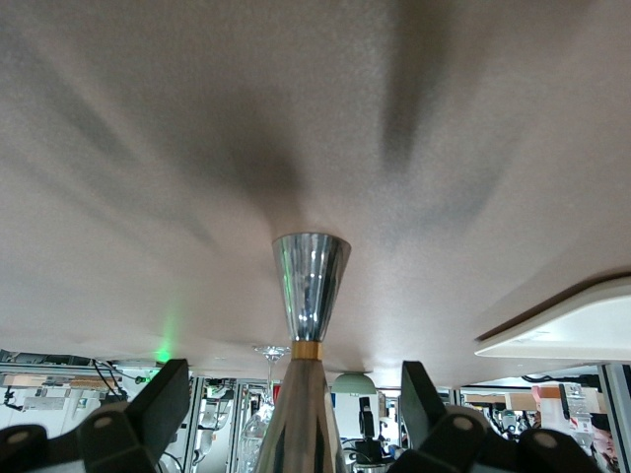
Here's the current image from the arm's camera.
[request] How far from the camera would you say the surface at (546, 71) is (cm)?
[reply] 9 centimeters
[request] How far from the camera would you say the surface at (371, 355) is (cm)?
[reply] 66 centimeters
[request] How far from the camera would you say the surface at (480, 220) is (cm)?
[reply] 16 centimeters
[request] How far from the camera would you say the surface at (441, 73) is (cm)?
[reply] 9 centimeters
